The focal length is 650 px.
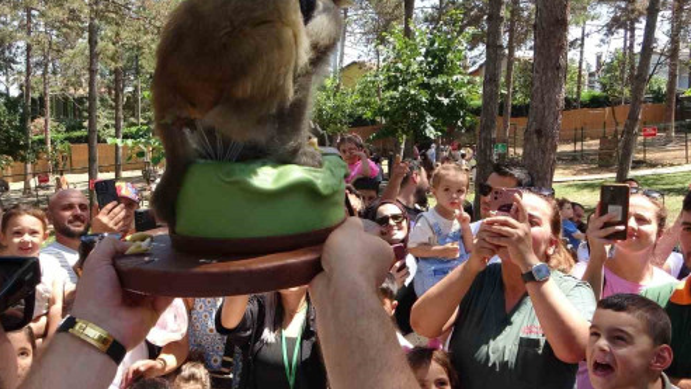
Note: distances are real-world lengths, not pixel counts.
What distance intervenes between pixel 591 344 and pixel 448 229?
2722mm

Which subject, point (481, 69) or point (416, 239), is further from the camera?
point (481, 69)

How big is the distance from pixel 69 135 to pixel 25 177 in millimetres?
19413

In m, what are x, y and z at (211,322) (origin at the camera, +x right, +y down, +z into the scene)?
(-0.83, 0.79, 4.00)

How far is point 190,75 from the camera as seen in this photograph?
191 centimetres

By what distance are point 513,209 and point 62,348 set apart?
2.22 metres

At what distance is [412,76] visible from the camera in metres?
12.8

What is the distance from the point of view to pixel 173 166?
2027mm

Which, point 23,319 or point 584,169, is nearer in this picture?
point 23,319

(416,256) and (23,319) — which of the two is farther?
(416,256)

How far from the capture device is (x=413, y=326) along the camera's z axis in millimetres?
3339

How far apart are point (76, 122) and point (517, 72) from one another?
100ft

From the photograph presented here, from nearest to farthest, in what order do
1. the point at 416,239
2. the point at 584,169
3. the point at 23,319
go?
the point at 23,319
the point at 416,239
the point at 584,169

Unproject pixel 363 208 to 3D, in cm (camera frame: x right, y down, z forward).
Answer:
(13, 11, 508)

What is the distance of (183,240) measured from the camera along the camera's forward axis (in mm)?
1819

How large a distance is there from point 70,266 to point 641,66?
13.3m

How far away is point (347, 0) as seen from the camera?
2.23 m

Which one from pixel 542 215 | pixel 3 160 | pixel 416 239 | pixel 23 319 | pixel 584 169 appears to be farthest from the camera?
pixel 584 169

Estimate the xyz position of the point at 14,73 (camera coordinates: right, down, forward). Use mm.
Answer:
(-18060, -6597, 34679)

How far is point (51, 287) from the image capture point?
377cm

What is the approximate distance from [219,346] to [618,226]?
7.85 ft

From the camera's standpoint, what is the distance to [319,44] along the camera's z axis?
2.15 metres

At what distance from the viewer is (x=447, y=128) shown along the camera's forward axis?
13.1m
